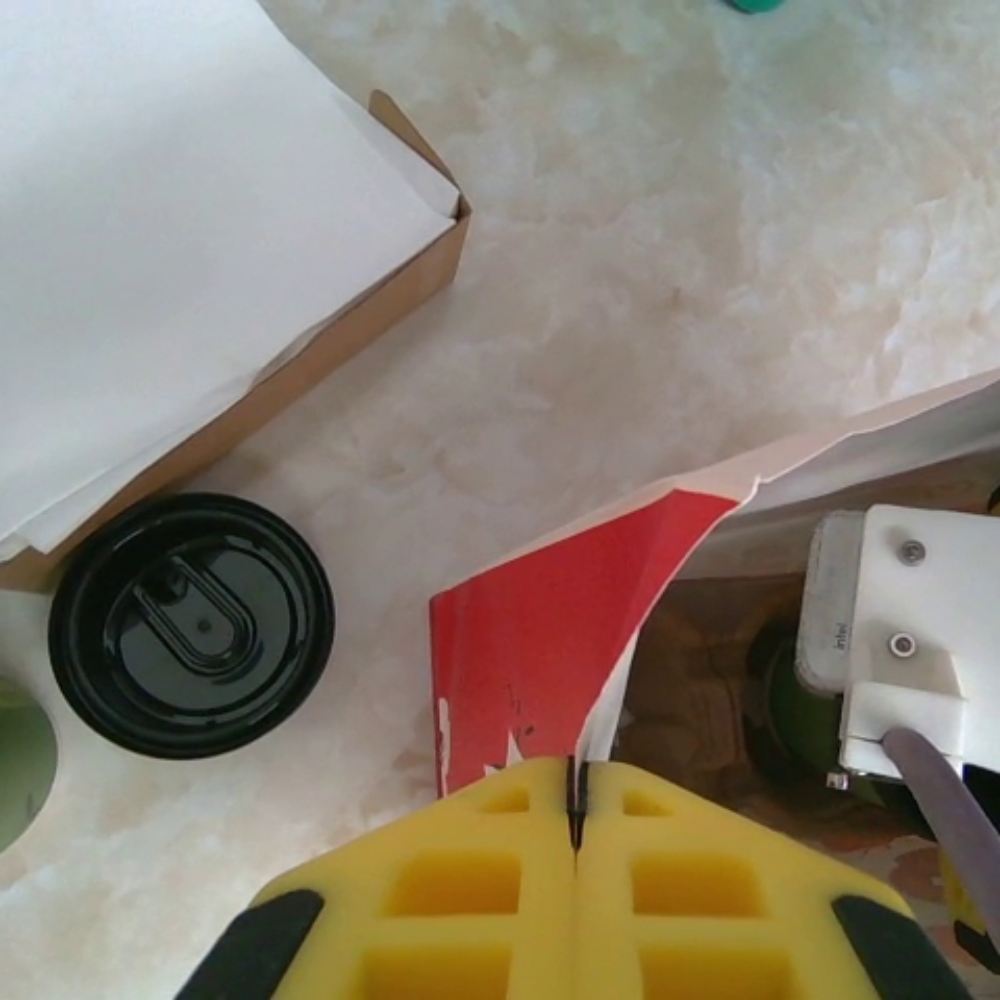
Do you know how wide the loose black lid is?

That'd be about 3.5in.

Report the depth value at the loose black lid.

Roughly 11.3in.

